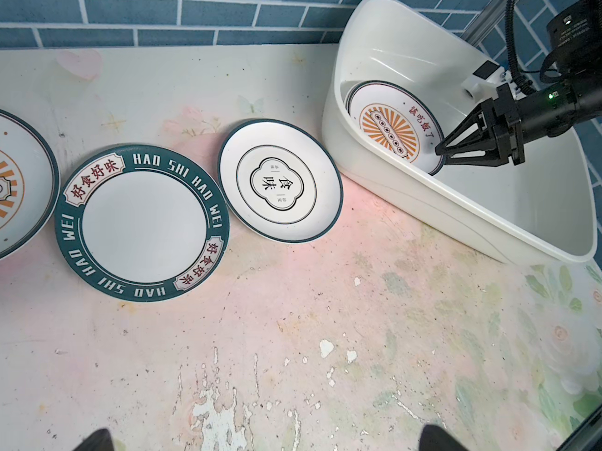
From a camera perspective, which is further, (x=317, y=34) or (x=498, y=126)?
(x=317, y=34)

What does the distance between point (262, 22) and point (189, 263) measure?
0.398m

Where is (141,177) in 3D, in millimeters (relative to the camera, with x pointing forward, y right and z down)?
(361, -193, -53)

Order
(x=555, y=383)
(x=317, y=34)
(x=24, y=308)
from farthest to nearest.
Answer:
(x=317, y=34) → (x=555, y=383) → (x=24, y=308)

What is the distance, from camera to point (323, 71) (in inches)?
22.43

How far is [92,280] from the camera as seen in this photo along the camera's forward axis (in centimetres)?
28.7

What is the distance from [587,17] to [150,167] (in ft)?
1.717

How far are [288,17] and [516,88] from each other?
35.3 centimetres

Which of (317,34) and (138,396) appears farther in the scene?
(317,34)

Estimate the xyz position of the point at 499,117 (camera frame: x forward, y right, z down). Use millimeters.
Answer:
(446, 252, -127)

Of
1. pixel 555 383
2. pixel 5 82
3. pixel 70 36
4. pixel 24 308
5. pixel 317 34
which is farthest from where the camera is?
pixel 317 34

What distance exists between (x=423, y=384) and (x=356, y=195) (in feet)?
0.847

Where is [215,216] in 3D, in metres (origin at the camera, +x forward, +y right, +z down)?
(0.372, -0.106, -0.008)

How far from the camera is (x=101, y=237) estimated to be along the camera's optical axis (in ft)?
1.032

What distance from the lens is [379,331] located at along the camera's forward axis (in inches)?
16.18

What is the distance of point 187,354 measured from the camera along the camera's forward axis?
1.006 ft

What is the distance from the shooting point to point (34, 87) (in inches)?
13.86

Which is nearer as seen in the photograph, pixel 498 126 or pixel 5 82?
pixel 5 82

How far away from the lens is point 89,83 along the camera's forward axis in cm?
38.3

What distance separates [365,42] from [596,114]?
12.90 inches

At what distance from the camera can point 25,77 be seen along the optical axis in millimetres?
352

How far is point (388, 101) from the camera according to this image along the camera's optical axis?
0.545 meters

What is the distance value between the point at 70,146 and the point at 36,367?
0.227m
